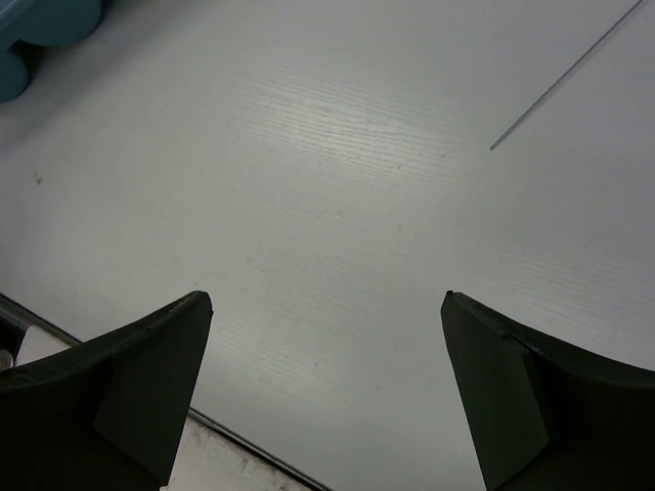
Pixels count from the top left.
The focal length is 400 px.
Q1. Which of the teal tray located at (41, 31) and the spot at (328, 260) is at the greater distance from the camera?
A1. The teal tray located at (41, 31).

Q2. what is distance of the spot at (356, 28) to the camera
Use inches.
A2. 14.0 inches.

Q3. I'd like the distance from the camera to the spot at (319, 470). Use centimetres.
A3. 32.8 centimetres.

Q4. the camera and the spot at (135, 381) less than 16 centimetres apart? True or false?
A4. True.

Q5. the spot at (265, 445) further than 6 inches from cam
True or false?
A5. True.

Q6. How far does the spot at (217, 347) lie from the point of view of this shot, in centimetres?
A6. 36.7 centimetres.

